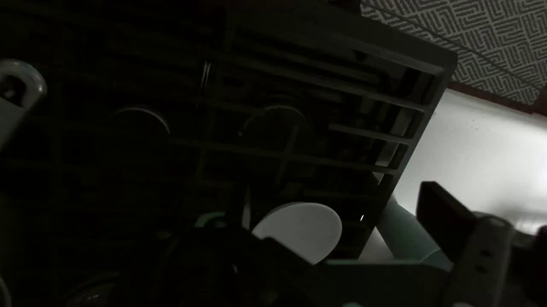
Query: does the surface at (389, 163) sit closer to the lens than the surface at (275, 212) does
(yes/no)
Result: no
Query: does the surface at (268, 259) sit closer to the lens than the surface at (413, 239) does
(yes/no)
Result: yes
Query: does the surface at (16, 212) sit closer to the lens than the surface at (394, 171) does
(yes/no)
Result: yes
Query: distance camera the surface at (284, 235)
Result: 16.8 inches
